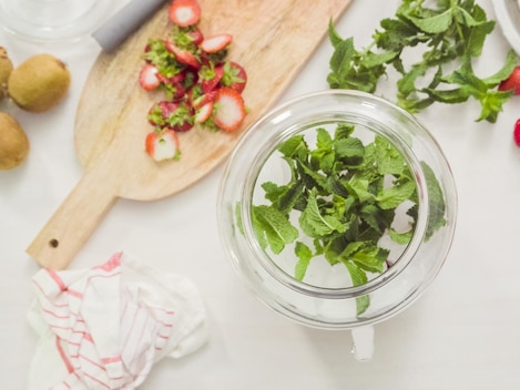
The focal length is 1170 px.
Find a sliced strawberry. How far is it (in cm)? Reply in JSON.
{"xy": [228, 109], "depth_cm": 114.3}
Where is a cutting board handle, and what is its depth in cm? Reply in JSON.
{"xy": [73, 223], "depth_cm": 115.7}
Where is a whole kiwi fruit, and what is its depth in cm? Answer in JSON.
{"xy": [39, 83], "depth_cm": 112.7}
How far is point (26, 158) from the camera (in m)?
1.170
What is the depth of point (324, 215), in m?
1.022
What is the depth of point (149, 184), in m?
1.161
